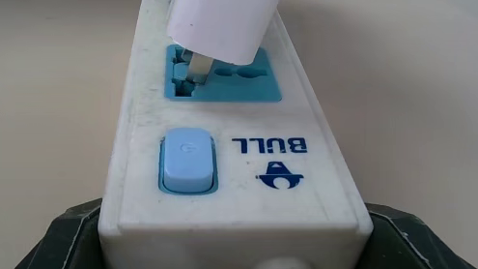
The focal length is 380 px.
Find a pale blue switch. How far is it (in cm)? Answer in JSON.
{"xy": [188, 157], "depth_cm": 8.1}
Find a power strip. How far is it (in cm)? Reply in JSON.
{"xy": [232, 195], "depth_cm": 7.8}
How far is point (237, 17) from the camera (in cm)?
8.6
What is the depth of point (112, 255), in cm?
7.6
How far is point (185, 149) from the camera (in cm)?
8.2
